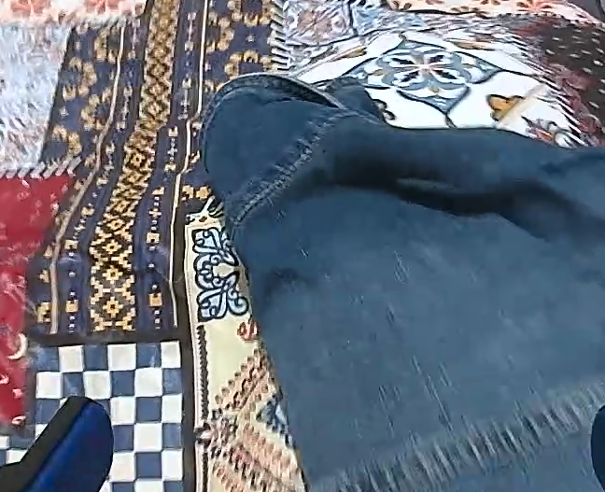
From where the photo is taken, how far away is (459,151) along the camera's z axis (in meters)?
0.229

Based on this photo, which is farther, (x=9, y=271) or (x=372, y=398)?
(x=9, y=271)

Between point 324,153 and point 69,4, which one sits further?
point 69,4

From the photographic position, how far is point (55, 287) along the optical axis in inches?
11.89

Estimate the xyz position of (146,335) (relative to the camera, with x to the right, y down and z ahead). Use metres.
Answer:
(-0.083, 0.047, 0.293)

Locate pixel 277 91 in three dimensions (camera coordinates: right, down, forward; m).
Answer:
(-0.013, -0.076, 0.277)

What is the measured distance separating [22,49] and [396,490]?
0.459m

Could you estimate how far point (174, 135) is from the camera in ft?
1.264

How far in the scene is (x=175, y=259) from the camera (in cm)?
30.4

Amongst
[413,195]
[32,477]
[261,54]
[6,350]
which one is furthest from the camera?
[261,54]

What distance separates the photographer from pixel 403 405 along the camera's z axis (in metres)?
0.185

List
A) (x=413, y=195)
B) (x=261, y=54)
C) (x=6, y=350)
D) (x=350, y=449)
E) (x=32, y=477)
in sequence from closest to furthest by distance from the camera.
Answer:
(x=32, y=477) → (x=350, y=449) → (x=413, y=195) → (x=6, y=350) → (x=261, y=54)

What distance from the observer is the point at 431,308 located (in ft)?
0.678

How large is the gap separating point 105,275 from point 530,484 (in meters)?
0.239

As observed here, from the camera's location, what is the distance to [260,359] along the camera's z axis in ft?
0.894

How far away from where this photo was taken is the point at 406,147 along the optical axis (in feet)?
0.766

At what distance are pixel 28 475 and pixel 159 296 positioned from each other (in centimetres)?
22.2

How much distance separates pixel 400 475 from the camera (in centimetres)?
17.1

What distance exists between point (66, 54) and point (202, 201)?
236 millimetres

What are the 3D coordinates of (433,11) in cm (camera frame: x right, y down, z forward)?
(12.8, -23.5, 52.9)

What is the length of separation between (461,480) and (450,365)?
41 millimetres

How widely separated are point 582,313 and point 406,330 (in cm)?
6.8

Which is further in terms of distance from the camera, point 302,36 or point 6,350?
point 302,36
